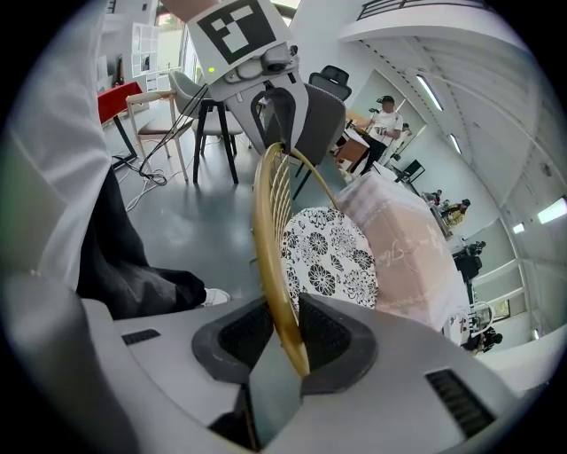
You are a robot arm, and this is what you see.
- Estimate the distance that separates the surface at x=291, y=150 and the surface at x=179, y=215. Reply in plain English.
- Straight-line distance, the surface at x=291, y=150 to the surface at x=179, y=215: 36.3 in.
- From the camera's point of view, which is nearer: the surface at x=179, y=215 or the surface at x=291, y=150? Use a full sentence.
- Weighing the surface at x=179, y=215 against the surface at x=291, y=150 for camera distance, the nearer is the surface at x=291, y=150.
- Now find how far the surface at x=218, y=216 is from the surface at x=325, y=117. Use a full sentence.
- Going straight from the surface at x=325, y=117 to the surface at x=218, y=216 covers 33.6 in.
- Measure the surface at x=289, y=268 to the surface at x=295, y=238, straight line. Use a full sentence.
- The surface at x=295, y=238 lies at a distance from the surface at x=289, y=268 of about 3.8 in.
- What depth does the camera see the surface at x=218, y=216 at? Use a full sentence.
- The depth of the surface at x=218, y=216 is 33.6 in.
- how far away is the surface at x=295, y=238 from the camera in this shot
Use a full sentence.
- The camera is separated from the surface at x=295, y=238 by 14.9 in.
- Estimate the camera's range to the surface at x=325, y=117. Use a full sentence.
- Relative to the camera, the surface at x=325, y=117 sits at a depth of 20.0 in.
